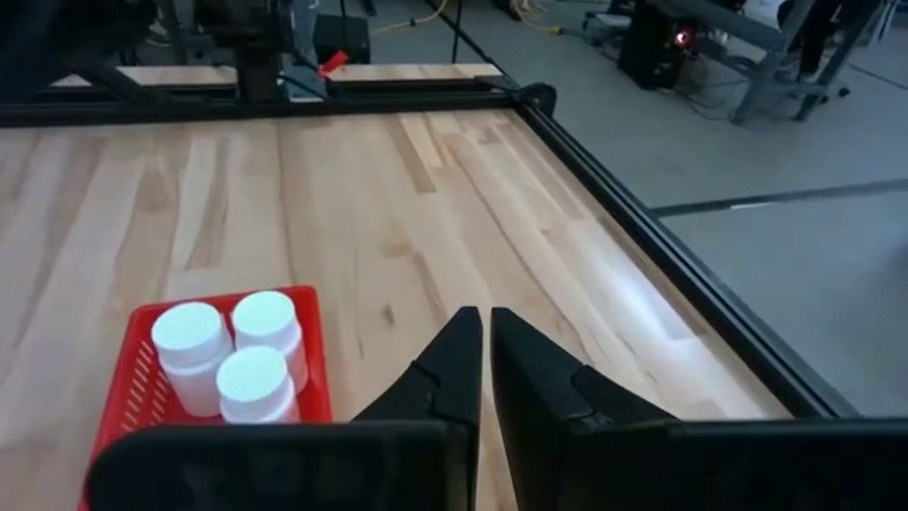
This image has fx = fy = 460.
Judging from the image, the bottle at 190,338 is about 2.8 inches long.
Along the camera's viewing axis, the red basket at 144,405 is 10.6 inches out.
